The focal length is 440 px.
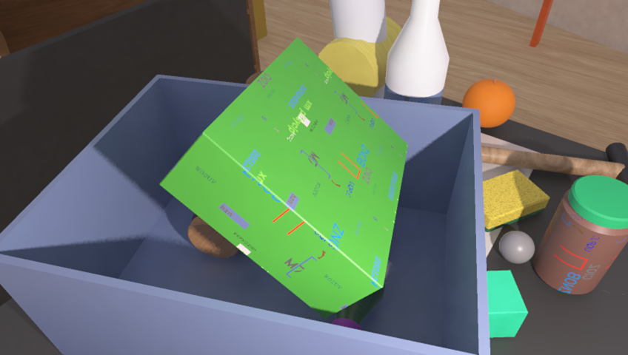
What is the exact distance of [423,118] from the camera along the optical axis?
51.5cm

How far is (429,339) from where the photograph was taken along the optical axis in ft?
1.558

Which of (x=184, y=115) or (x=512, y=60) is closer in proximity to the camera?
(x=184, y=115)

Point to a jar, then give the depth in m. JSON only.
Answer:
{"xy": [584, 234], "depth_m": 0.452}

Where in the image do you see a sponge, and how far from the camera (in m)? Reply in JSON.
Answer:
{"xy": [511, 200], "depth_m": 0.590}

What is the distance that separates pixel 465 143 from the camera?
0.519 m

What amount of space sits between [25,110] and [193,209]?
58.3 cm

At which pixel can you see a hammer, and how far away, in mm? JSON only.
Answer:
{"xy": [563, 163], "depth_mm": 648}

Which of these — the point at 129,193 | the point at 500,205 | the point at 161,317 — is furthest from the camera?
the point at 500,205

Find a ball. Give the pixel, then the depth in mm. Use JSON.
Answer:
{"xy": [516, 247], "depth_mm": 526}

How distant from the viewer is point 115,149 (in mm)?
503

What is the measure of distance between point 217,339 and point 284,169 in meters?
0.151

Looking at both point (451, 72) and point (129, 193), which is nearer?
point (129, 193)

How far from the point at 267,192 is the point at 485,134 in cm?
55.4

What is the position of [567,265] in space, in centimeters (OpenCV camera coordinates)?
(27.7, 9.6, 48.6)

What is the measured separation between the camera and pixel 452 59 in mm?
2664

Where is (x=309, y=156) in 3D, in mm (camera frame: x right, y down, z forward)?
(-3, -17, 348)

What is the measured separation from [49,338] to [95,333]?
8.0 cm

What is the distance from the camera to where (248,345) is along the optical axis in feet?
1.147

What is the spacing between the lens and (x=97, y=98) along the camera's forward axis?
2.719 ft

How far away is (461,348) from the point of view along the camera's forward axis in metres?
0.357
